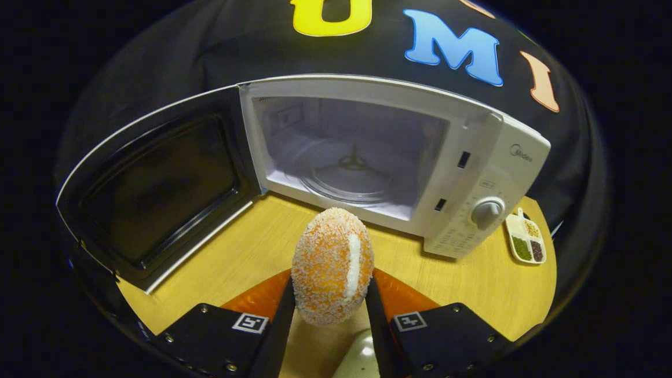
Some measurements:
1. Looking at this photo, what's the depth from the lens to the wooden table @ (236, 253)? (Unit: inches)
9.5
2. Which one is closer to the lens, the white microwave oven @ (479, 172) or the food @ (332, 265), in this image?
food
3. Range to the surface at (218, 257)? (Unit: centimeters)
22.9
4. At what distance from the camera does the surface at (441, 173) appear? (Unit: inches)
7.8
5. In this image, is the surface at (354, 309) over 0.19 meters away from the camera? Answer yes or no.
no
